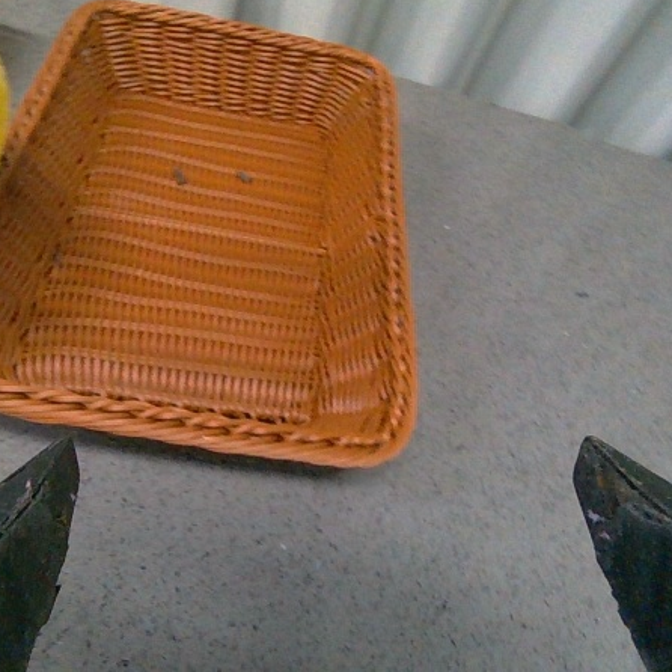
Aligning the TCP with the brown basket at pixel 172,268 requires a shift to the left.
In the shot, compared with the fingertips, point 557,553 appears lower.
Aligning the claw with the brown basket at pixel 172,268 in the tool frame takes 6.7 cm left and 9.2 cm down.
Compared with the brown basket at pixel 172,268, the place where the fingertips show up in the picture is lower.
